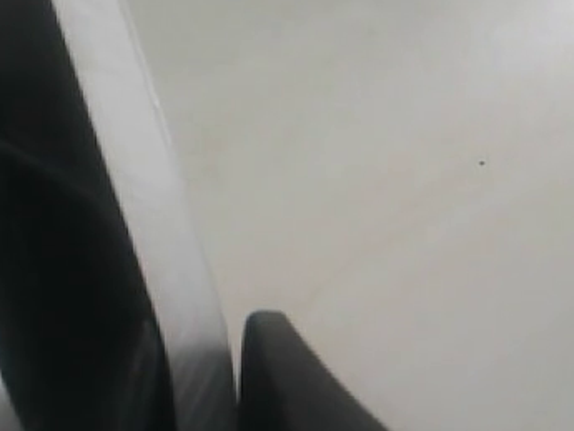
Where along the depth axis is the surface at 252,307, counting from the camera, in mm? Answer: 350 mm
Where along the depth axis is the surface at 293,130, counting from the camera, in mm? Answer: 369 mm
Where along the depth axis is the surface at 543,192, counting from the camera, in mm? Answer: 433 mm
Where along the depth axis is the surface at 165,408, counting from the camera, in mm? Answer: 112 mm
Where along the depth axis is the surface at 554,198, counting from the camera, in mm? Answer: 437 mm
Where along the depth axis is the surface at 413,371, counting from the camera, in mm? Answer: 385 mm
